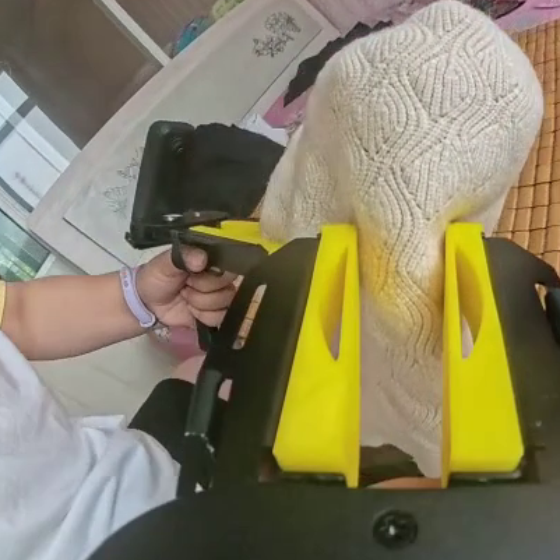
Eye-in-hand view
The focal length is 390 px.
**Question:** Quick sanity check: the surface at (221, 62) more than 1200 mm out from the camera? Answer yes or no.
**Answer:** yes

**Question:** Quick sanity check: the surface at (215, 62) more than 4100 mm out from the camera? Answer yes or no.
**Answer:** no

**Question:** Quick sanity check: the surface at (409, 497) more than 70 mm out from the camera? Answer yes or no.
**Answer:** no

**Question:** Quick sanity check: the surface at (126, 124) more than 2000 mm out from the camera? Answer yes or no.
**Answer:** no

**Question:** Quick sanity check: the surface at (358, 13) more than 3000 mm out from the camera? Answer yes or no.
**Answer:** no

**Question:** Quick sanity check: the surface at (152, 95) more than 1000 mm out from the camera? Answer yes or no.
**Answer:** yes

